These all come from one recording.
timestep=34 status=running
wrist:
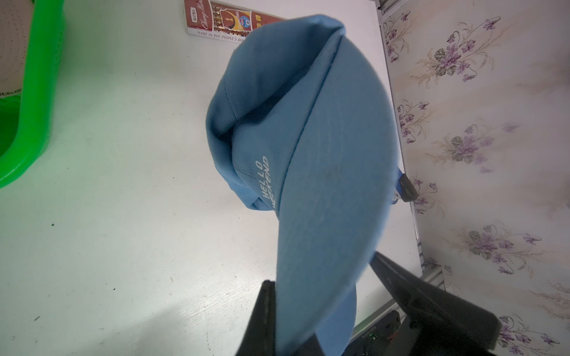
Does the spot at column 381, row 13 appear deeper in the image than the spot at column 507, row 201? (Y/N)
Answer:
Y
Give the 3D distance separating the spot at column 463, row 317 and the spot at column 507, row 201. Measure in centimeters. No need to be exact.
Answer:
52 cm
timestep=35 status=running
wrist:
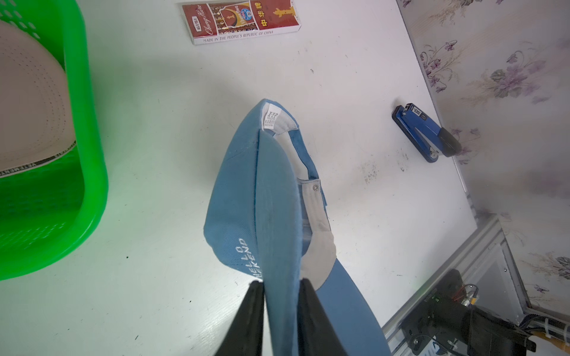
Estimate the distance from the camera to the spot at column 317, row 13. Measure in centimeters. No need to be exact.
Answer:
39 cm
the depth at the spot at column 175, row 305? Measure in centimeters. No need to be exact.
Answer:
28 cm
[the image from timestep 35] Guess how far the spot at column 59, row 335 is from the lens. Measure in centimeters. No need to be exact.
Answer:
24 cm
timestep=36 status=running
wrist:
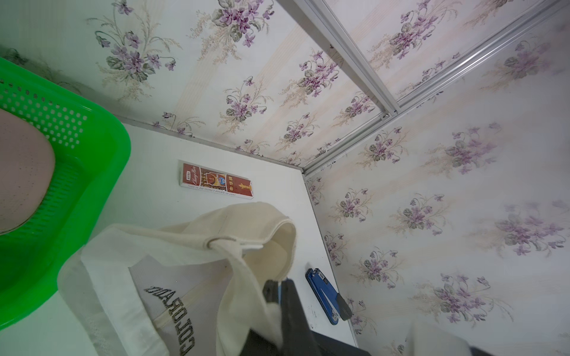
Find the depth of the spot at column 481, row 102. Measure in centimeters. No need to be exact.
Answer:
55 cm
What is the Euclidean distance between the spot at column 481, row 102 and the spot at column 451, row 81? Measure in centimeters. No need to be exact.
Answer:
10 cm
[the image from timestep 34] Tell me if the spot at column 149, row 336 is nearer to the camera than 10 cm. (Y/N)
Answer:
N
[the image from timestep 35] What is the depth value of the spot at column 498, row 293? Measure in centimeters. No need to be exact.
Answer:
54 cm
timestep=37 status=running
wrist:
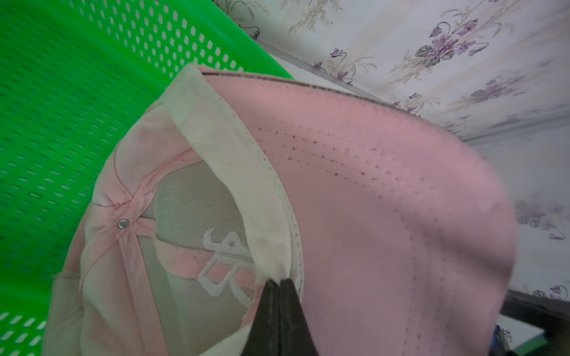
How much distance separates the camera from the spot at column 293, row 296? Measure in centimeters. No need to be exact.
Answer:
8 cm
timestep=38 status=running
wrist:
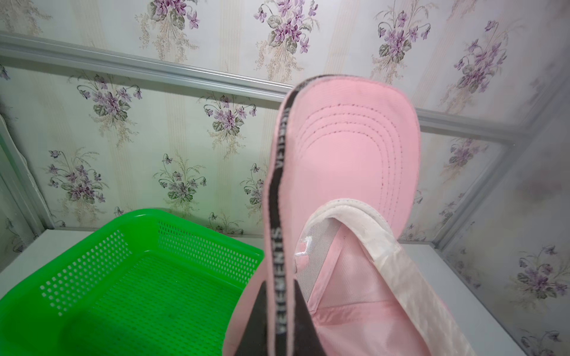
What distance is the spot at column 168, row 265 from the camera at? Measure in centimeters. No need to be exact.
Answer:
46 cm
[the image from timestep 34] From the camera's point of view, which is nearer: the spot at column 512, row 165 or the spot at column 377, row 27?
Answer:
the spot at column 512, row 165
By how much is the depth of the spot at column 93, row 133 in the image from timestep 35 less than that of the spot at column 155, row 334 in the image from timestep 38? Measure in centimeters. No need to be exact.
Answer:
17 cm
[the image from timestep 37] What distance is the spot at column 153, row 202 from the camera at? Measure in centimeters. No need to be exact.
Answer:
15 cm
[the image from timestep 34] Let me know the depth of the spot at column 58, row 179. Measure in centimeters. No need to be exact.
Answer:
24 cm
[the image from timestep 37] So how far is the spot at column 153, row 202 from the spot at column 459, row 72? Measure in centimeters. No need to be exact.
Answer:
53 cm
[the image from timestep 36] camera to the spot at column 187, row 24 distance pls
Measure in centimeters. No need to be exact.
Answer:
34 cm
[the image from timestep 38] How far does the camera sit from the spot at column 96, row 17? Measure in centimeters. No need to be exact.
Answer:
34 cm
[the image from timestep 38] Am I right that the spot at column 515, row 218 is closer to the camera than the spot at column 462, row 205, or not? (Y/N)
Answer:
Y
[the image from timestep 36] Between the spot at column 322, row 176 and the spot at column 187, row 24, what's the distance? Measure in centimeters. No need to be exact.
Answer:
67 cm
